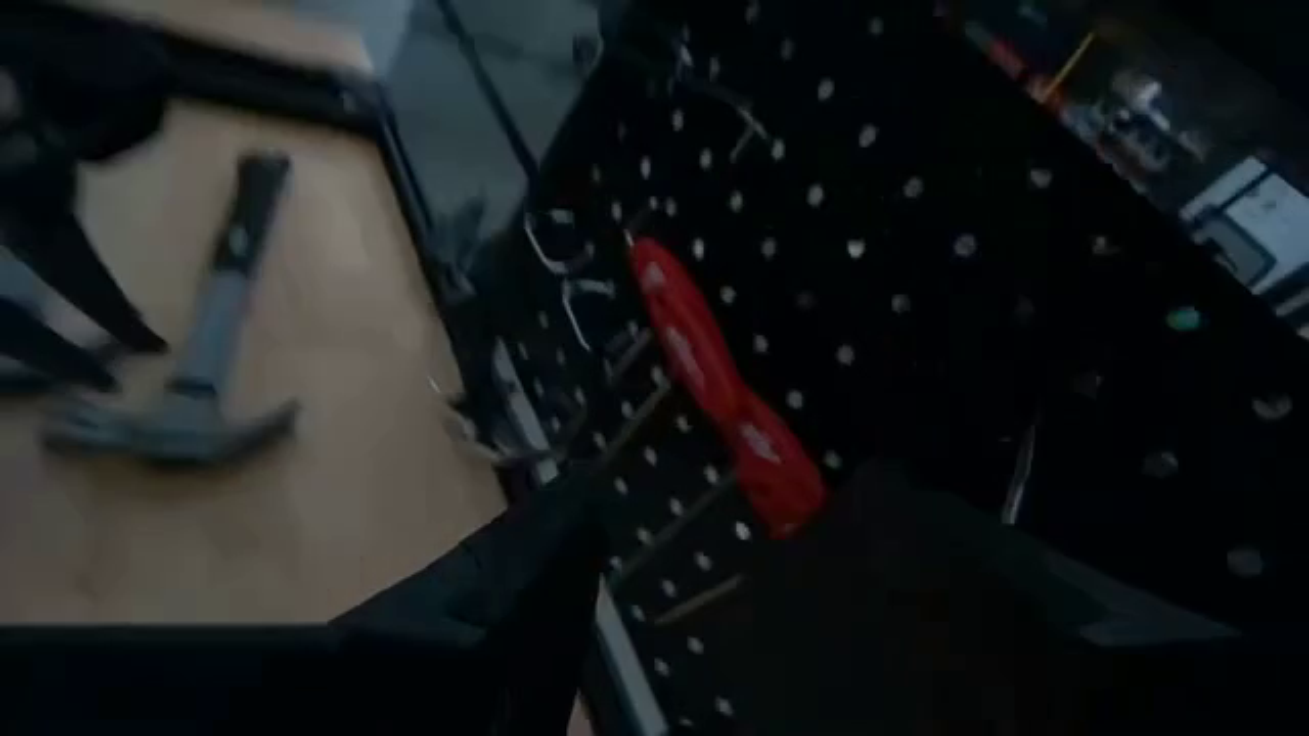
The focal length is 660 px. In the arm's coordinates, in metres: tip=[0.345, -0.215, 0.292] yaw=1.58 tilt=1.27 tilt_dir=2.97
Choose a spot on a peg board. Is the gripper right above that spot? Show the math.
Peg board: at (923, 266)
Spot straight below the gripper: below the picture
Gap right in the picture ≈ 0.107 m
Gap up in the picture ≈ 0.154 m
Picture right, in the arm's axes = (cos(yaw), sin(yaw)) = (cos(1.58), sin(1.58)) = (-0.009, 1.000)
Picture up, in the arm's axes = (-sin(yaw), cos(yaw)) = (-1.000, -0.009)
Move = gap right × picture right + gap up × picture up = 0.107 × (-0.009, 1.000) + 0.154 × (-1.000, -0.009) = (-0.155, 0.106) m
Goal = tip + move = (0.345, -0.215) + (-0.155, 0.106) = (0.190, -0.109) m
Length of the move = √((-0.155)² + 0.106²) = 0.188 m
Lined up (within 0.02 m)? 0.188 ≥ 0.02, so no
